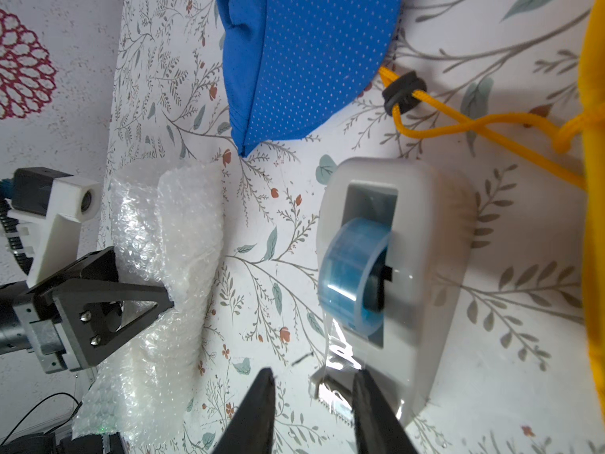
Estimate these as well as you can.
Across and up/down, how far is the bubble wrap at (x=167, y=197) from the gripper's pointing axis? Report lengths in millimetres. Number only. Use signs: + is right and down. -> [-104, -26]
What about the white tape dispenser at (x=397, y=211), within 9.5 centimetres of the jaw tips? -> yep
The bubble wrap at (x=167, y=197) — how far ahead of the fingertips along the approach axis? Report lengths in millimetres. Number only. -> 114
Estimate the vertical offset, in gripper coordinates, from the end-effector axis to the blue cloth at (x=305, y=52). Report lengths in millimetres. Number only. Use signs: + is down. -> -108
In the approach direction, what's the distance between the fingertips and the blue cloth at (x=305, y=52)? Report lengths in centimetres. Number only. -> 12.8
